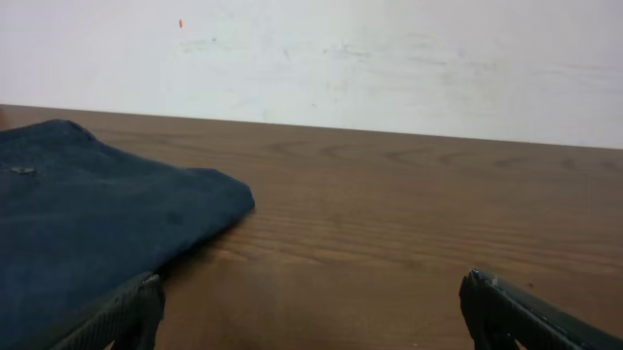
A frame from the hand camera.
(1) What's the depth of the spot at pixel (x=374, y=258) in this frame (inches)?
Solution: 13
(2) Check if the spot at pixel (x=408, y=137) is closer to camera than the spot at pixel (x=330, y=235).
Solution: no
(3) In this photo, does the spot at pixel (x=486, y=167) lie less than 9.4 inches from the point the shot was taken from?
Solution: no
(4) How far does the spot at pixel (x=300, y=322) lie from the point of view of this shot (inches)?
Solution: 10
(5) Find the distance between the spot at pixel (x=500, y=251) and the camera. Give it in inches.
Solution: 14
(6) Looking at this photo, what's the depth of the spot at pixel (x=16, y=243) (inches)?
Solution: 8
